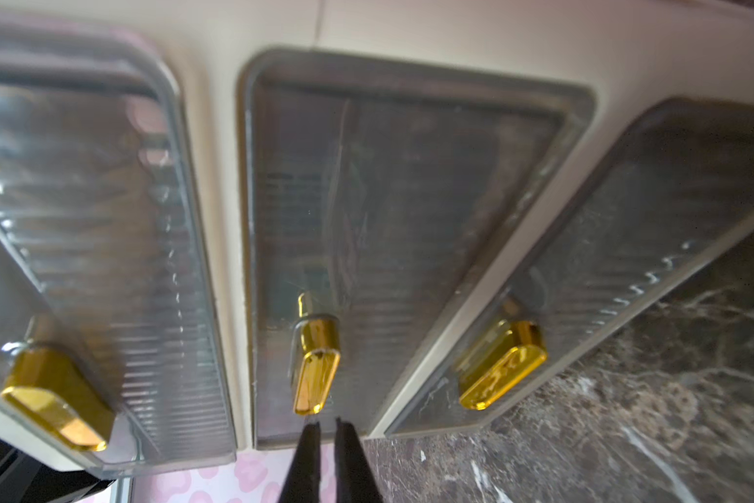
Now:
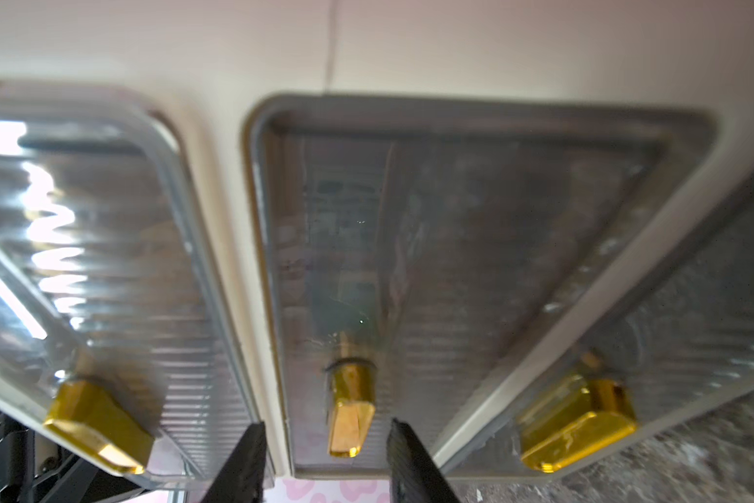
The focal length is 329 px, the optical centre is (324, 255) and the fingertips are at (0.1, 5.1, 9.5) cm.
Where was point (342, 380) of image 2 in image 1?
[310, 334]
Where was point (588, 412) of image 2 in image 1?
[512, 347]
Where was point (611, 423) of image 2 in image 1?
[529, 356]
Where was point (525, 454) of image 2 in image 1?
[463, 396]
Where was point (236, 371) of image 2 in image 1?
[209, 330]
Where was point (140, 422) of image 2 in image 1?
[101, 395]
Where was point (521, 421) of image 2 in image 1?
[458, 368]
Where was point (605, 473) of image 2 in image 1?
[523, 414]
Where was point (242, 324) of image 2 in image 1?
[219, 278]
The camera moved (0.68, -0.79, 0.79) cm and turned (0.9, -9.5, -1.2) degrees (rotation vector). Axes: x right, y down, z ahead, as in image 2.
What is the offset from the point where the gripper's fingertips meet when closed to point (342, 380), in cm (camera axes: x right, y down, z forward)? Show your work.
Same point in image 1: (310, 334)
Lens distortion: small
With the camera's turn undone = (310, 334) rotated by (-0.9, 9.5, 1.2) degrees = (363, 340)
Disparity in y = 340 - 380 = -40 px
Pixels from centre = 340 - 255 = 85 px
Depth = (focal length × move down - pixels from centre × move ahead) / disparity = (329 × (-0.79) - 85 × 0.79) / (-40) = (-259.91 - 67.15) / (-40) = -327.06 / (-40) = 8.2 cm
Right of the camera ≈ 0.5 cm
Down from the camera ≈ 2.9 cm
Offset = (right, down, depth) - fingertips = (0.5, 2.9, 8.2) - (0.1, 5.1, 9.5) = (0.4, -2.2, -1.3) cm
Between the fingers? no
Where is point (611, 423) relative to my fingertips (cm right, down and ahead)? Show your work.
Same point in image 1: (529, 356)
Lens distortion: small
With the camera's turn undone = (529, 356) rotated by (-0.9, 9.5, 1.2) degrees = (613, 381)
Disparity in y = 381 - 423 = -42 px
Pixels from centre = 381 - 255 = 126 px
Depth = (focal length × move down - pixels from centre × move ahead) / disparity = (329 × (-0.79) - 126 × 0.79) / (-42) = (-259.91 - 99.54) / (-42) = -359.45 / (-42) = 8.6 cm
Right of the camera ≈ 7.5 cm
Down from the camera ≈ 4.1 cm
Offset = (right, down, depth) - fingertips = (7.5, 4.1, 8.6) - (0.1, 5.1, 9.5) = (7.4, -1.0, -0.9) cm
Between the fingers? no
